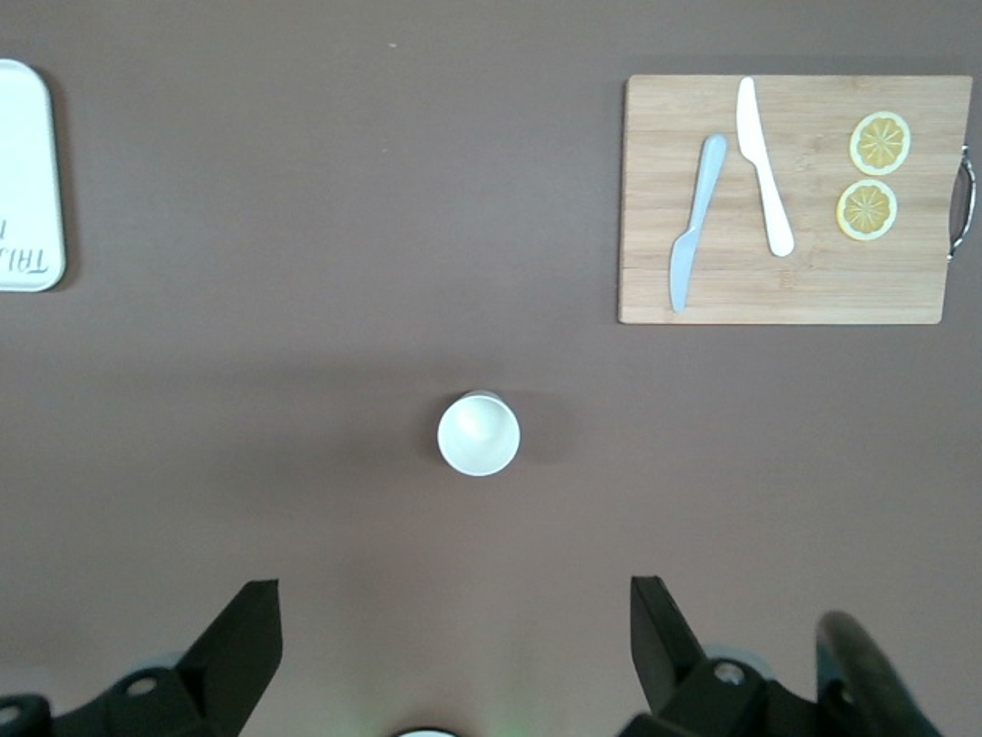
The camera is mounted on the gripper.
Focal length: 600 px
<question>How far are the fingers' ends from the cup?</question>
<answer>Approximately 0.432 meters.</answer>
